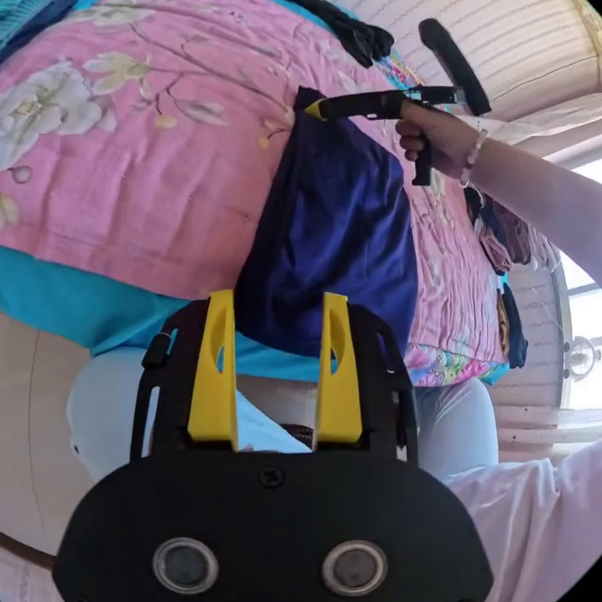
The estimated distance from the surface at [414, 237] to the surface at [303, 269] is twenty-eight centimetres.
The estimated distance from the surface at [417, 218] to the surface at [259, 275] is thirty-seven centimetres.
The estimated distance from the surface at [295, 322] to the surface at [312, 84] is forty centimetres.
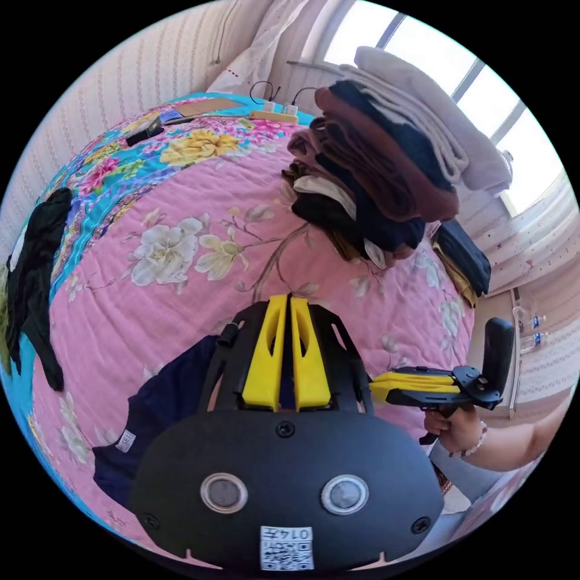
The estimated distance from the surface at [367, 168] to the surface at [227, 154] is thirty-seven centimetres.
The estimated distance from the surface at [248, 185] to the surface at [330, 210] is eighteen centimetres.
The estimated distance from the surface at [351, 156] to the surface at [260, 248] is twenty-two centimetres.
